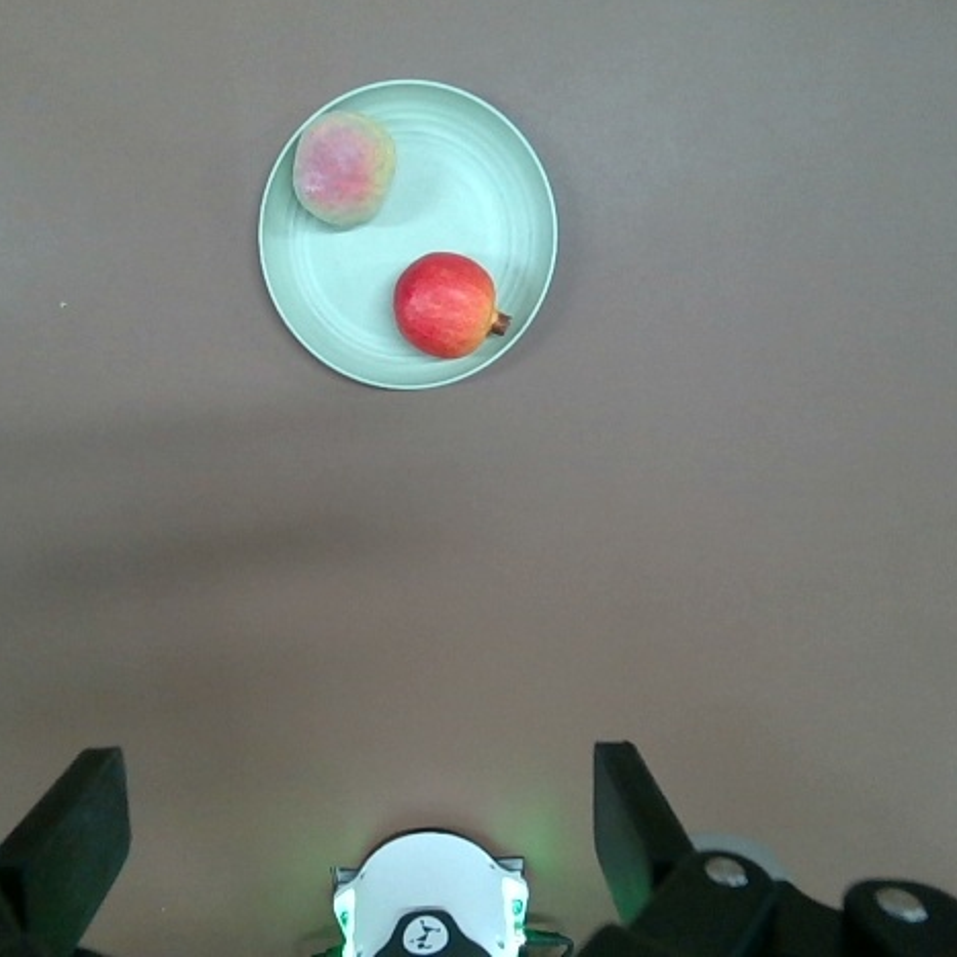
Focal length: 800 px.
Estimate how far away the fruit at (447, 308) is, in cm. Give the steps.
True span ≈ 7.4 cm
Opposite edges: (422, 257), (469, 351)
Span in pixels = √((469 - 422)² + (351 - 257)²) = 105 px
Depth = focal length × true span / span in pixels = 800 × 7.4 / 105 = 56.4 cm
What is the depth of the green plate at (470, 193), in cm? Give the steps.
True span ≈ 22.4 cm
Opposite edges: (407, 80), (407, 388)
Span in pixels = 388 - 80 = 308 px
Depth = focal length × true span / span in pixels = 800 × 22.4 / 308 = 58.2 cm
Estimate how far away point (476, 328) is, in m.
0.57
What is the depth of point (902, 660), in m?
0.70
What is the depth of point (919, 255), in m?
0.61
